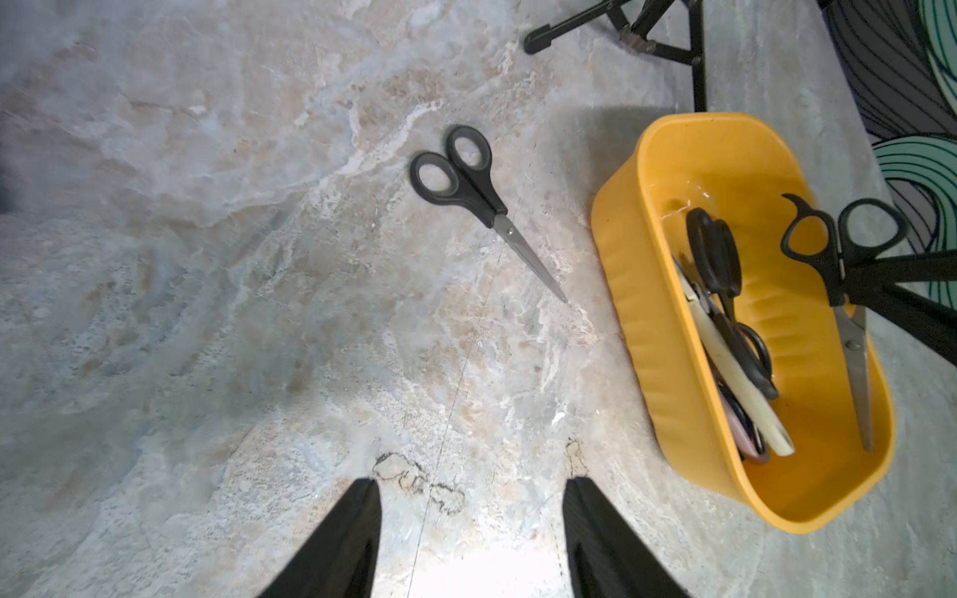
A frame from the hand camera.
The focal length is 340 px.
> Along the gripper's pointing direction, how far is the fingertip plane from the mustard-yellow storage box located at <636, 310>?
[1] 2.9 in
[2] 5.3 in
2
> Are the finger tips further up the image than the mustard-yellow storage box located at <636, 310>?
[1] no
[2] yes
1
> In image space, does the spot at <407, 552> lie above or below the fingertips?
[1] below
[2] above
1
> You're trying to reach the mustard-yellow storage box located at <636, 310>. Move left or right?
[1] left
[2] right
2
